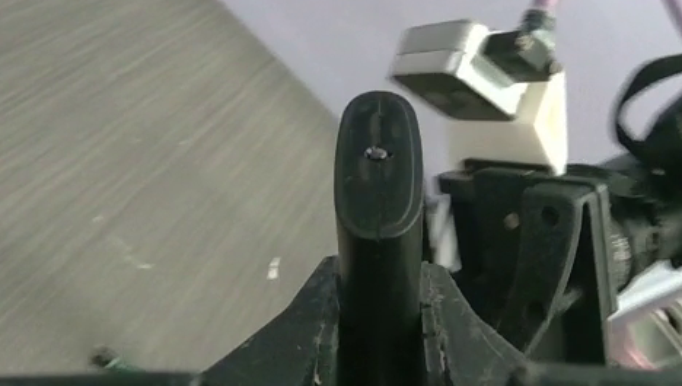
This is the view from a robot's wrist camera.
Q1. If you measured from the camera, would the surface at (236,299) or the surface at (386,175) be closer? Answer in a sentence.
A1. That's the surface at (386,175).

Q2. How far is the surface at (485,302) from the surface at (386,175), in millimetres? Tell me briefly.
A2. Around 172 millimetres.

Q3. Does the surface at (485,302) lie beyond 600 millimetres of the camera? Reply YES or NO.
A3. NO.

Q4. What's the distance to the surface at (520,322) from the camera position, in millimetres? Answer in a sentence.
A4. The camera is 210 millimetres from the surface at (520,322).

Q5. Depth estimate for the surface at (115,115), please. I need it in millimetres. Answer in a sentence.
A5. The depth is 570 millimetres.

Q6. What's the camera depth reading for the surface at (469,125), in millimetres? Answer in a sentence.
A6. Its depth is about 251 millimetres.

